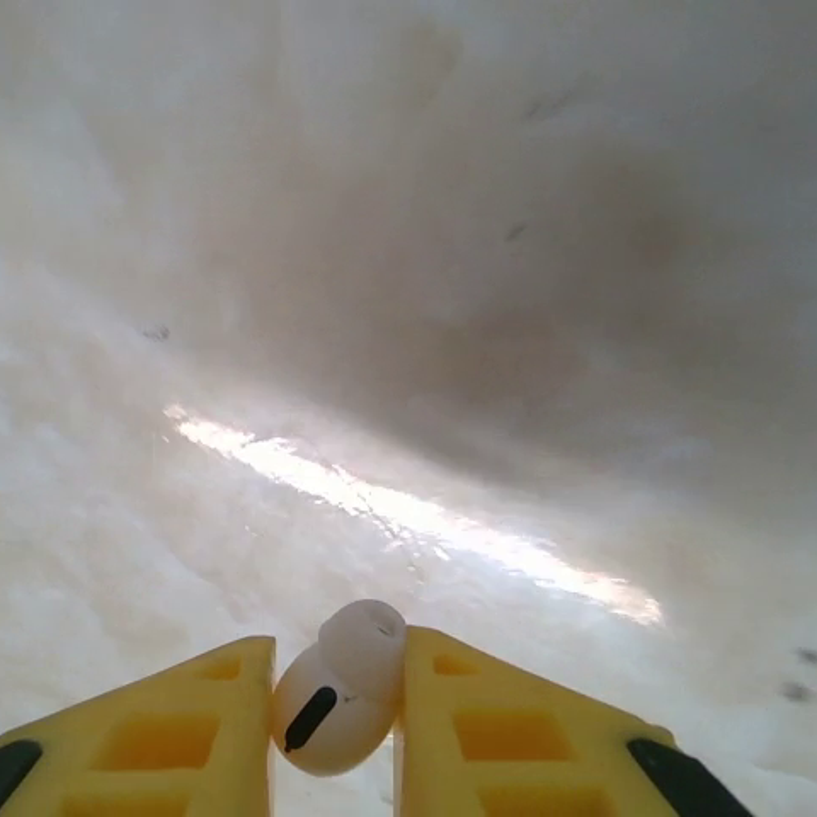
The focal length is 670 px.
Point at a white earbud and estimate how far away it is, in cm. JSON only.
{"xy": [337, 697], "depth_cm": 8.2}
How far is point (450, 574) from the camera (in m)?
0.137
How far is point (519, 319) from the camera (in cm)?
11.9
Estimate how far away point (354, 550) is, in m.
0.141
